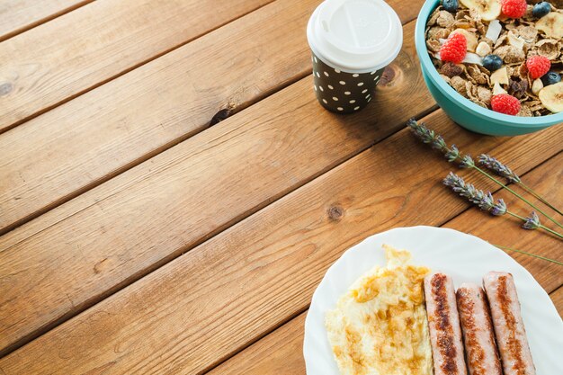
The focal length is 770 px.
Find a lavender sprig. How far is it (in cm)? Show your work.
Location: (490, 202)
Edge pixels: (443, 179), (562, 237)
Size in the image = √((562 - 443)² + (237 - 179)²) = 132 px
Real size ≈ 13.1 cm
Distance = focal length × real size / size in the image = 770 × 13.1 / 132 = 76.4 cm
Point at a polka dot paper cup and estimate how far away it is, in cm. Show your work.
Location: (343, 87)
Edge pixels: (314, 80), (373, 93)
Size in the image = √((373 - 314)² + (93 - 80)²) = 60 px
Real size ≈ 6.1 cm
Distance = focal length × real size / size in the image = 770 × 6.1 / 60 = 78.3 cm
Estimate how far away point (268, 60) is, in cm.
83.8
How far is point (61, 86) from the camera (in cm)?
83.0
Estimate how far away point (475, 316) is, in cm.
68.5
